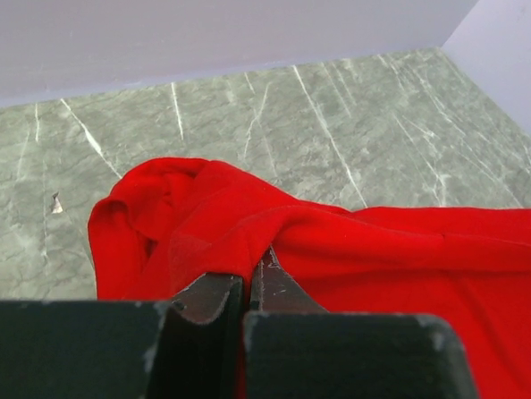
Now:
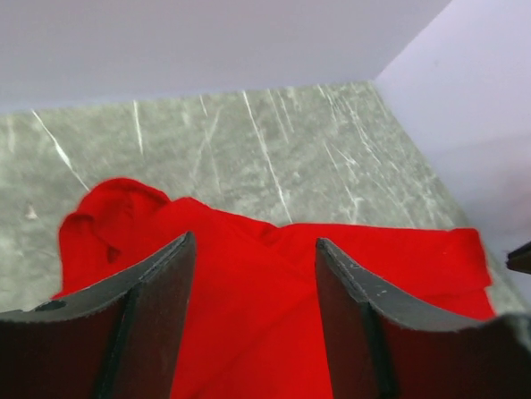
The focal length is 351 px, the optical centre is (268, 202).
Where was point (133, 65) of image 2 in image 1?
[165, 38]
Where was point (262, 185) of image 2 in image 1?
[326, 165]
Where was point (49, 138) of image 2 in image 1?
[78, 126]
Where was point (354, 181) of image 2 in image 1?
[436, 155]
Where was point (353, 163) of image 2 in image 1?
[432, 135]
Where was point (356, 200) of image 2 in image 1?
[442, 178]
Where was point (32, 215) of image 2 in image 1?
[58, 209]
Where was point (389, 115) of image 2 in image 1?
[467, 82]
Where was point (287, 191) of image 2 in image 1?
[357, 171]
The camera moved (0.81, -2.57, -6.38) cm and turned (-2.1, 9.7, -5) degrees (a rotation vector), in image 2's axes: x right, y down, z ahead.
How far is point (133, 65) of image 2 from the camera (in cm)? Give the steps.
In image 1: (165, 38)
Lens distortion: small
Corrected for the turn = (165, 38) rotated by (2.1, -9.7, 5) degrees = (111, -1)
Shift in y = -1 - 65 = -66 px
Pixels from centre = -1 - 202 = -203 px
Depth = (focal length * move down - pixels from centre * move ahead) / shift = (351 * (-2.57) - (-203) * (-6.38)) / (-66) = (-902.07 - 1295.14) / (-66) = -2197.21 / (-66) = 33.3 cm
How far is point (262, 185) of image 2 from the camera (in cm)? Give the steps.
In image 1: (326, 165)
Lens distortion: small
Corrected for the turn = (326, 165) rotated by (2.1, -9.7, 5) degrees = (270, 155)
Shift in y = 155 - 185 = -30 px
Pixels from centre = 155 - 202 = -47 px
Depth = (focal length * move down - pixels from centre * move ahead) / shift = (351 * (-2.57) - (-47) * (-6.38)) / (-30) = (-902.07 - 299.86) / (-30) = -1201.93 / (-30) = 40.1 cm
